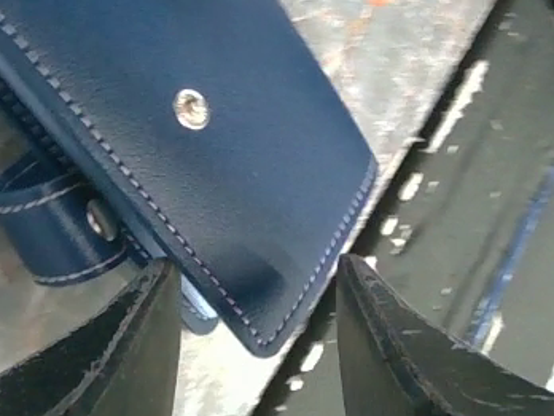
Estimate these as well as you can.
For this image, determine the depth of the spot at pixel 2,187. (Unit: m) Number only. 0.139
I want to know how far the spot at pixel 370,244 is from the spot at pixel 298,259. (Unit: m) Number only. 0.060
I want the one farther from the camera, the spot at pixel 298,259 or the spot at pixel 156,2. spot at pixel 298,259
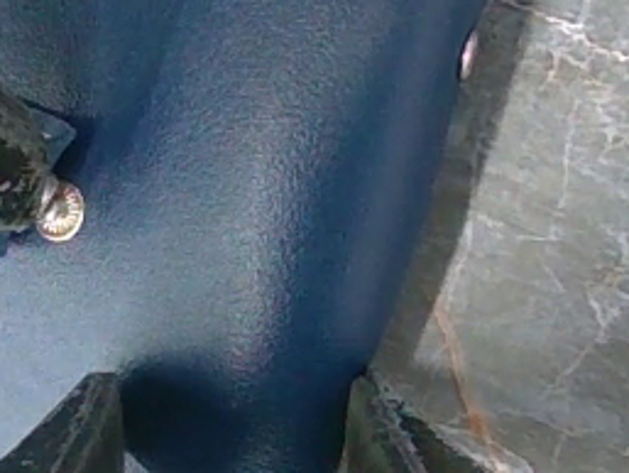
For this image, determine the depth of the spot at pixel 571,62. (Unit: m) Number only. 0.139
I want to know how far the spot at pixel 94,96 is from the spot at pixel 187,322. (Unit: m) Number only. 0.033
